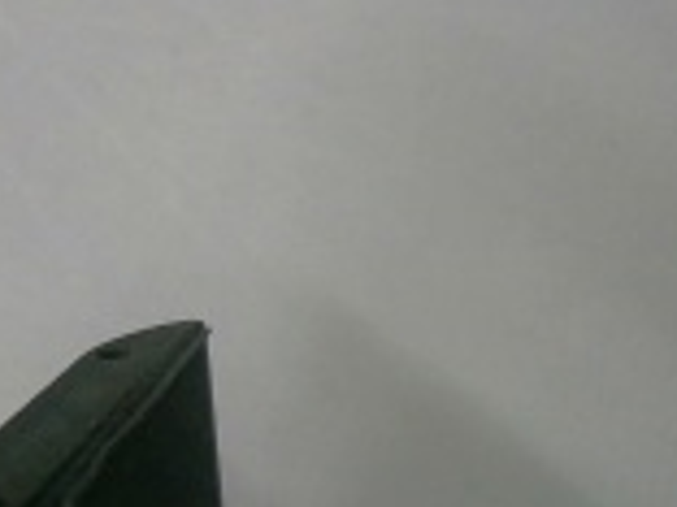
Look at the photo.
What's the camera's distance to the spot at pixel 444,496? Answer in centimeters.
About 11.3 cm
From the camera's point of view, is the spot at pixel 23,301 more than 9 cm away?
Yes
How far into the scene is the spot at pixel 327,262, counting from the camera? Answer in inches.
About 5.2 in
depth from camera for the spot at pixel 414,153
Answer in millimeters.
About 136 mm
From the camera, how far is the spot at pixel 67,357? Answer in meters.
About 0.135 m
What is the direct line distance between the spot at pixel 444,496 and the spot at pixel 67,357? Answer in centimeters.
About 5.6 cm
